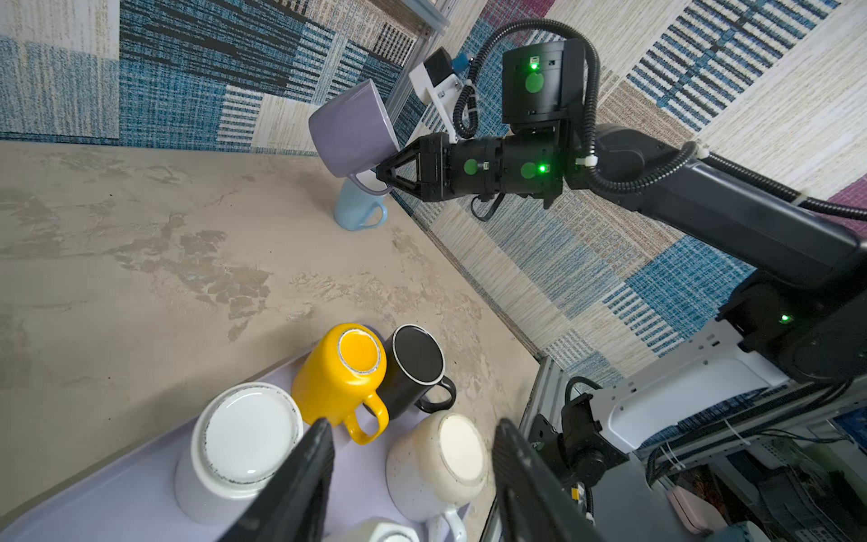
[request] Compute the distance along the gripper's forward axis from the finger tips to the lavender tray @ (122, 505). (Unit: cm)
[reply] Estimated 7.3 cm.
[request] Tell me the sideways offset of the lavender tray @ (122, 505) relative to the end effector. (Unit: cm)
[reply] Maybe 22.7 cm to the left.
[request] wrist camera vertical offset from the gripper's centerline to the lavender tray @ (122, 505)
(Unit: cm)
[reply] I'd say 17.7 cm down.
